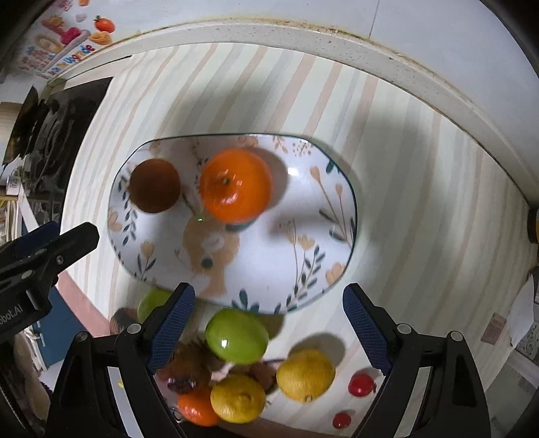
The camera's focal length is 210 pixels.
Query: bigger irl: the oval patterned plate at (272, 265) or the bright orange at (236, 186)?
Result: the oval patterned plate
Query: Starting from the oval patterned plate at (272, 265), which way in the image do you go to reach the yellow fruit at (306, 374): up or down?
Result: down
Query: Which way, up or down in the image, would the bright orange at (236, 186) have to slide to end up at the oval patterned plate at (272, 265)?
Result: down
